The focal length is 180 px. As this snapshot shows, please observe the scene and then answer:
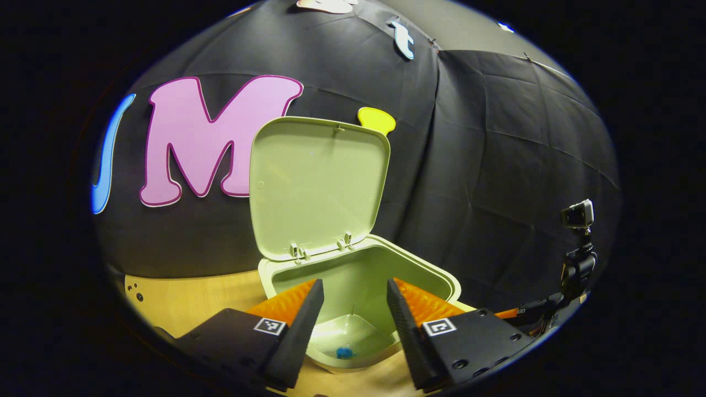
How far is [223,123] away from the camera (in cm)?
24.6

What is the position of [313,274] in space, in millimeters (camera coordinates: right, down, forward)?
(-63, 126, 250)

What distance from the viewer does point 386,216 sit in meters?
0.680

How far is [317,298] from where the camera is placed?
0.120 m

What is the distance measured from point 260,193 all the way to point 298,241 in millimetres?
91

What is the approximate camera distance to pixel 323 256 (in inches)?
9.36

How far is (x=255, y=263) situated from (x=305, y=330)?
485 mm

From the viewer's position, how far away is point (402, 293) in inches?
4.43

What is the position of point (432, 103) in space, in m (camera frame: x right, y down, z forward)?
(0.353, -0.512, 0.617)

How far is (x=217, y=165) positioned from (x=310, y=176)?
24.8 centimetres

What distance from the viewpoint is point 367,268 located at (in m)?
0.303

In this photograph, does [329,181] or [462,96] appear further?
[462,96]

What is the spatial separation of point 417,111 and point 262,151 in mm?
643

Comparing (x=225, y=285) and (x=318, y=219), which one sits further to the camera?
(x=225, y=285)

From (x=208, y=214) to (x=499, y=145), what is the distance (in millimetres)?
898

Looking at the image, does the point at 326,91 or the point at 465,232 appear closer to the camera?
the point at 326,91

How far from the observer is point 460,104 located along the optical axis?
0.525 metres

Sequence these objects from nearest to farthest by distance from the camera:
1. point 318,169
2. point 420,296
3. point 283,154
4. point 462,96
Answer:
point 420,296
point 283,154
point 318,169
point 462,96

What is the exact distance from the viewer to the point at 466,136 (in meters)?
0.541

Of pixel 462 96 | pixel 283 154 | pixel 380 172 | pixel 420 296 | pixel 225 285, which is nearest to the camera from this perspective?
pixel 420 296

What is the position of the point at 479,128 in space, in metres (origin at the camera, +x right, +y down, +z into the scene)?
(0.475, -0.322, 0.487)

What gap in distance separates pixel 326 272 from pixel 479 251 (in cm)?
62.3

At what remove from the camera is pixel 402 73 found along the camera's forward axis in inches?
17.68
